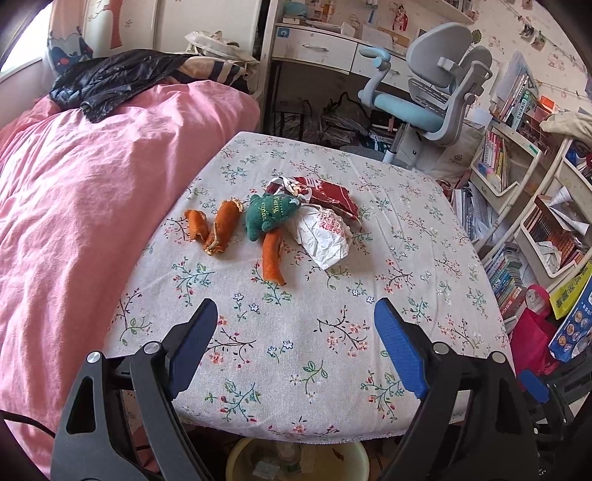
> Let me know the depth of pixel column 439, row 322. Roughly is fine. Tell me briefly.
Around 201 mm.
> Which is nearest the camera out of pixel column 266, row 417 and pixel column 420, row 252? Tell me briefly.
I'd say pixel column 266, row 417.
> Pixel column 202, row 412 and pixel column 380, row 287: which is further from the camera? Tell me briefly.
Pixel column 380, row 287 is the more distant one.
